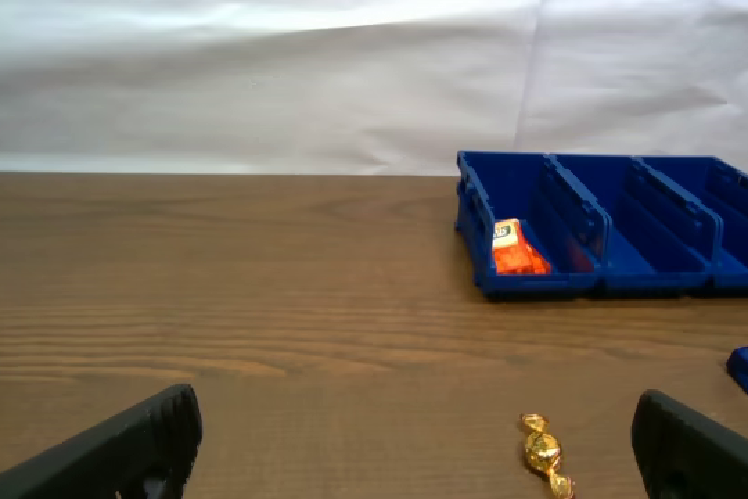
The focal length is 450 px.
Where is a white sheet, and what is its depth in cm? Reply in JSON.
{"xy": [129, 85], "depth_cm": 51.6}
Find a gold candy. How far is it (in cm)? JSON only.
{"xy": [542, 444], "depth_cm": 26.3}
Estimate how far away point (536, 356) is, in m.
0.337
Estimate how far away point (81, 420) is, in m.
0.268
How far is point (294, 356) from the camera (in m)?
0.321
